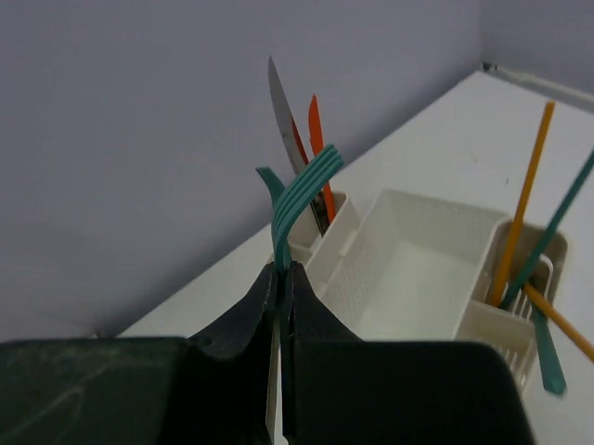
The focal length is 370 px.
distance from camera to point 202,124?
[A] 437 mm
[B] 227 mm
[C] 842 mm
[D] 1623 mm
=> A
distance from camera to point 369,44?
[A] 471 mm
[B] 158 mm
[C] 273 mm
[D] 815 mm
=> A
distance from camera to point 17,250?
[A] 936 mm
[B] 2046 mm
[C] 428 mm
=> C
distance from camera to point 564,190?
[A] 1651 mm
[B] 389 mm
[C] 802 mm
[D] 189 mm
=> B
distance from camera to point 317,88?
[A] 1732 mm
[B] 1126 mm
[C] 732 mm
[D] 476 mm
=> D
distance from camera to point 521,128?
[A] 101 mm
[B] 458 mm
[C] 973 mm
[D] 215 mm
=> B
